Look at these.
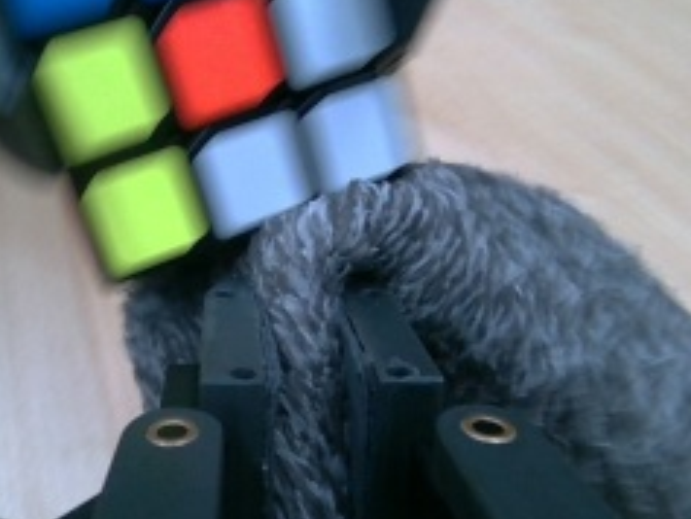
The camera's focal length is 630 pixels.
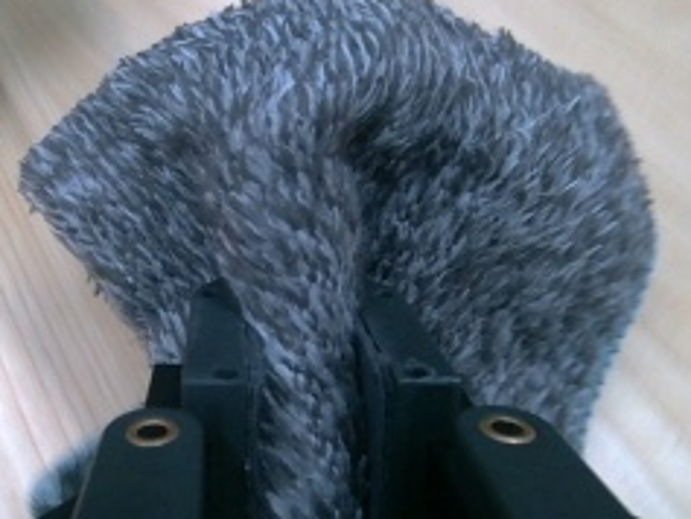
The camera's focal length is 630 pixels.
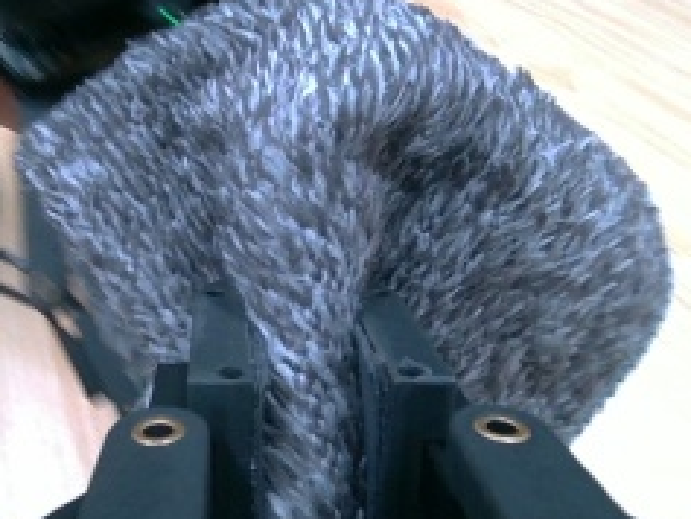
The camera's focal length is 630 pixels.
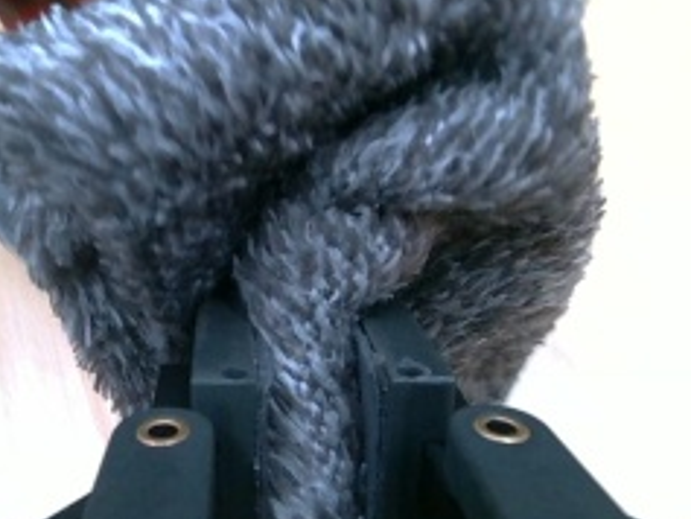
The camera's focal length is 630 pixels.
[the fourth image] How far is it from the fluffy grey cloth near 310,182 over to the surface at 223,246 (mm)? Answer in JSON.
{"value_mm": 15}
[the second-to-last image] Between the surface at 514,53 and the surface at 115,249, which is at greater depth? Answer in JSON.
{"value": "surface at 514,53"}
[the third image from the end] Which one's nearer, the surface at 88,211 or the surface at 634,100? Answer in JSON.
{"value": "surface at 88,211"}
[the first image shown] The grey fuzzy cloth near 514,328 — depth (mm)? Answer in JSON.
{"value_mm": 102}
